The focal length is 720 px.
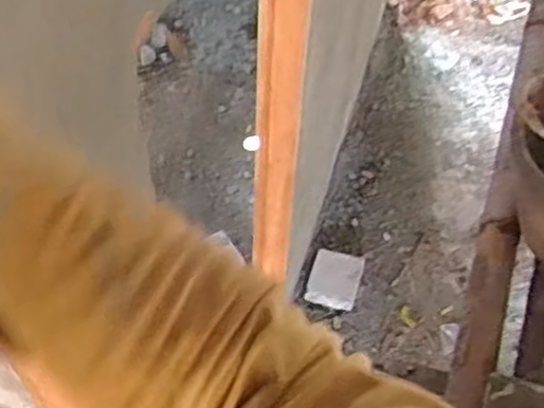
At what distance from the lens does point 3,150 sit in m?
0.249

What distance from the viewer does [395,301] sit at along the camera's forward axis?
273.6 centimetres

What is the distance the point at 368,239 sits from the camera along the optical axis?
2.872 m

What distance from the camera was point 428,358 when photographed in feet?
8.681

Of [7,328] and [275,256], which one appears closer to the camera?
[7,328]

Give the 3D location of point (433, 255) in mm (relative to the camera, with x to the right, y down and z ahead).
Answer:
(634, 208, 2849)

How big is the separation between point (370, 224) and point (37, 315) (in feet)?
8.834

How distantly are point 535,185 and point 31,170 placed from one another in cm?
74.4

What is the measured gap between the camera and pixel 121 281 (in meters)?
0.273

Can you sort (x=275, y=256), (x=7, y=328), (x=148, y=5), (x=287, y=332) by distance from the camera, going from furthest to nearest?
(x=275, y=256)
(x=148, y=5)
(x=287, y=332)
(x=7, y=328)

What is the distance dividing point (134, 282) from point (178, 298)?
1.8 cm

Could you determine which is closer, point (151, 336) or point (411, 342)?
point (151, 336)

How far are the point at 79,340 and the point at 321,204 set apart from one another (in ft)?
8.625

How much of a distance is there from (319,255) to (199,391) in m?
2.478

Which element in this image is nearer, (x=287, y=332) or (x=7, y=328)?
(x=7, y=328)

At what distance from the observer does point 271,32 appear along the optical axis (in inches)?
61.90

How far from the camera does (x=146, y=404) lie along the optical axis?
0.923ft

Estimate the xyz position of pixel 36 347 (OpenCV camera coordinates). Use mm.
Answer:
(-90, 55, 269)

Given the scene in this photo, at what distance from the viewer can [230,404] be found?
28.6 centimetres

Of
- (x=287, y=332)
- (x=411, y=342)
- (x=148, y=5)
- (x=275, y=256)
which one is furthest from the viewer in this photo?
(x=411, y=342)

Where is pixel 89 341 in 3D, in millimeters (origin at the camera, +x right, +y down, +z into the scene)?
(-70, 53, 272)

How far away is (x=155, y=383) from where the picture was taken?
28.0 cm

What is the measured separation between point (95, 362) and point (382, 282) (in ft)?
8.345
